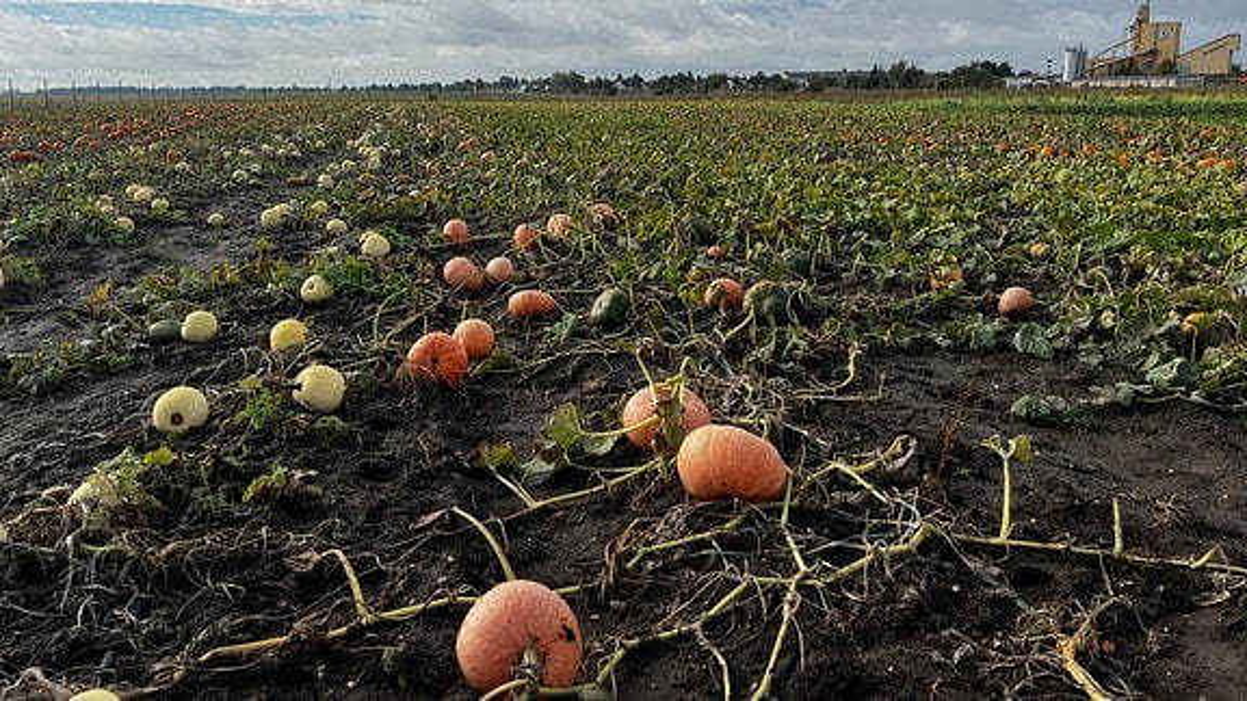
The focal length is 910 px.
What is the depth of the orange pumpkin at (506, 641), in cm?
231.8
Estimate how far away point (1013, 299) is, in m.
5.73
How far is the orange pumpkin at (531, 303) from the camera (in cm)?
600.4
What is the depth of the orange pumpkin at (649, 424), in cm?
363.5
